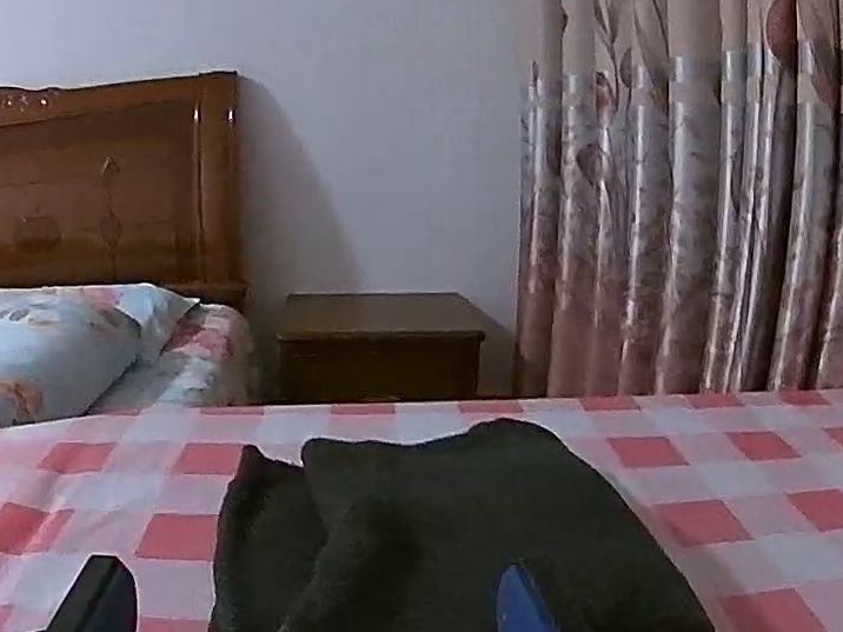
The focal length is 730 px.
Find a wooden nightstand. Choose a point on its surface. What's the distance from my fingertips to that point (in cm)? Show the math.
Where the fingertips would meet: pixel (315, 562), depth ≈ 13.1 cm
Wooden nightstand: pixel (340, 345), depth ≈ 160.9 cm
Forward = object depth - fingertip depth = 160.9 - 13.1 = 147.8 cm
Right of the fingertips ≈ 5.3 cm
Down from the fingertips ≈ -9.9 cm
Distance = sqrt(forward^2 + right^2 + down^2) = sqrt(147.8^2 + 5.3^2 + (-9.9)^2) = 148.2 cm
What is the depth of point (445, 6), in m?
1.678
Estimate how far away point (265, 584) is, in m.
0.311
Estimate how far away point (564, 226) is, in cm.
143.1
